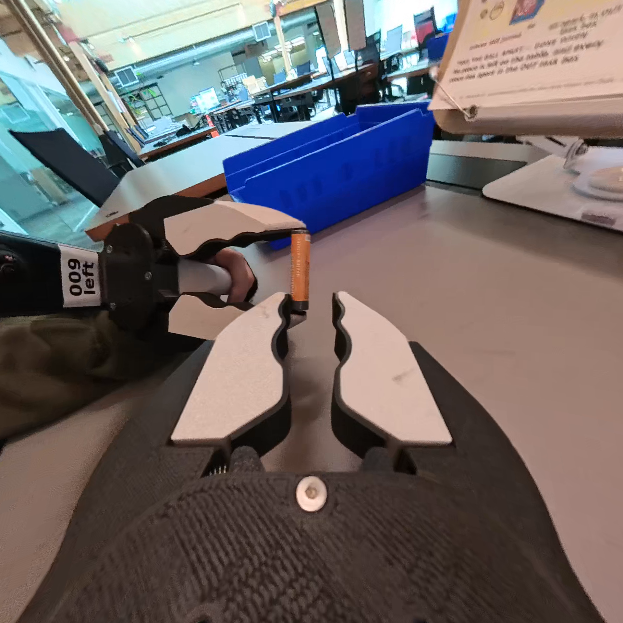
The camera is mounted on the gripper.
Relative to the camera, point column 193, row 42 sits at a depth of 4.906 m.
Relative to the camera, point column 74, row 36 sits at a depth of 4.370 m.
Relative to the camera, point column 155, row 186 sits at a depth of 0.828 m.
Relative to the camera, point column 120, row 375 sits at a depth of 0.252 m.
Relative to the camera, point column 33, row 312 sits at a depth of 0.144 m.
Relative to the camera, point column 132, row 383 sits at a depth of 0.258 m.
